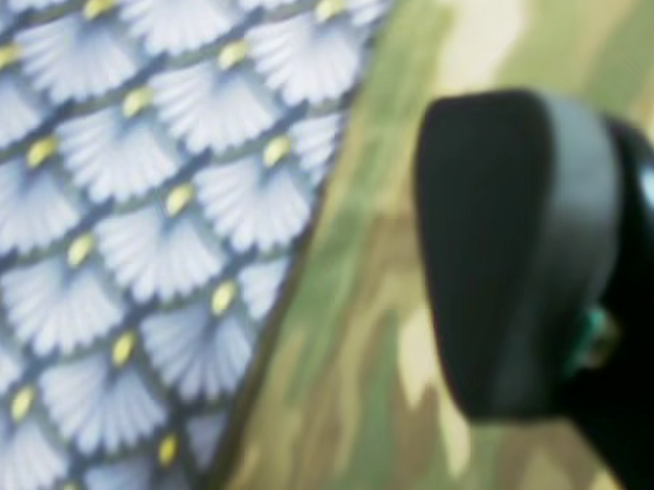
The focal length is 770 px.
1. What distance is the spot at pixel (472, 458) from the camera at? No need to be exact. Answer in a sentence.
The camera depth at the spot at pixel (472, 458) is 207 mm.
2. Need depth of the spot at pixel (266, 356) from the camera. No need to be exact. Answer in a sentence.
The spot at pixel (266, 356) has a depth from the camera of 200 mm.
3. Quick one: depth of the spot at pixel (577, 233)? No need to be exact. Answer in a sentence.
The camera depth at the spot at pixel (577, 233) is 77 mm.
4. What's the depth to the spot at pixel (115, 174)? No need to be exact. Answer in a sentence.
From the viewpoint of this photo, the spot at pixel (115, 174) is 192 mm away.
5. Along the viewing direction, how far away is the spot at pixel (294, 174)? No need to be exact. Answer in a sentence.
Relative to the camera, the spot at pixel (294, 174) sits at a depth of 201 mm.
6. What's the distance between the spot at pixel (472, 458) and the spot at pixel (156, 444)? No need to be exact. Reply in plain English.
Straight-line distance, the spot at pixel (472, 458) to the spot at pixel (156, 444): 79 mm.
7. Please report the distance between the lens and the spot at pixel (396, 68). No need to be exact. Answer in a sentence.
From the viewpoint of this photo, the spot at pixel (396, 68) is 204 mm away.
